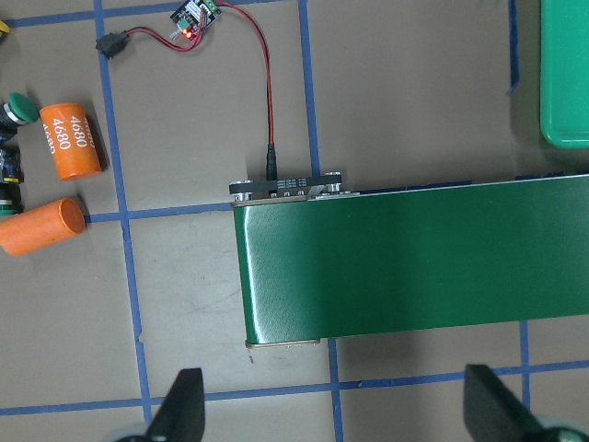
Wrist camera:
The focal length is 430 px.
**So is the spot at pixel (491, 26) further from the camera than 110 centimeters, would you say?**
No

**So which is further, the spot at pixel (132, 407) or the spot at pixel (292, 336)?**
The spot at pixel (132, 407)

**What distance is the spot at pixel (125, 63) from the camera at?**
50.7 centimeters

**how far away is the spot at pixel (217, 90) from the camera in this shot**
50.8 centimeters

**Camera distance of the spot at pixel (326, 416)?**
54.2 centimeters

